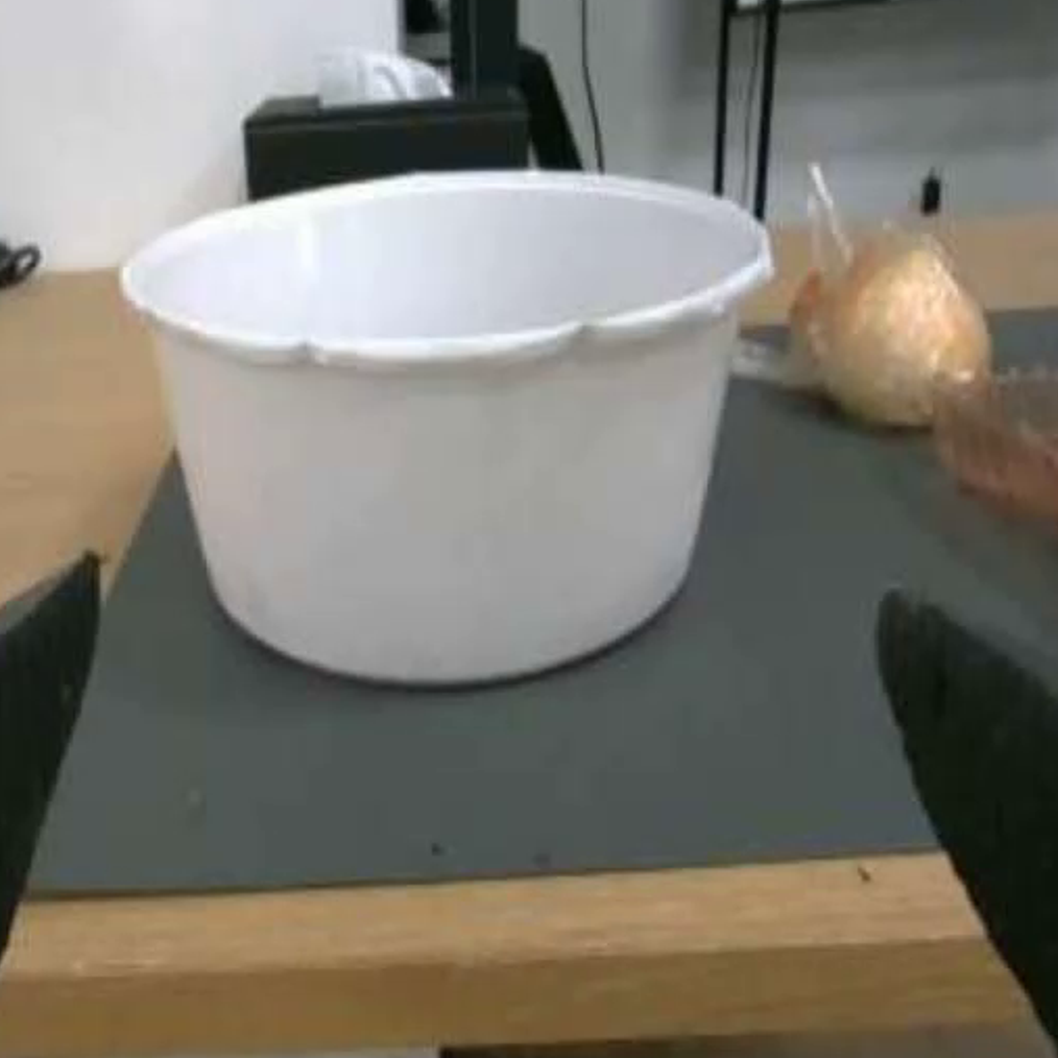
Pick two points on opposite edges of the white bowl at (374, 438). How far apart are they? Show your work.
Actual size ≈ 17.5 cm
Edges: (183, 464), (723, 391)
Size in pixels = √((723 - 183)² + (464 - 391)²) = 545 px
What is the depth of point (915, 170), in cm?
298.8
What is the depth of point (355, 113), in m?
0.71
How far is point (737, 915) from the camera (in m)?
0.25
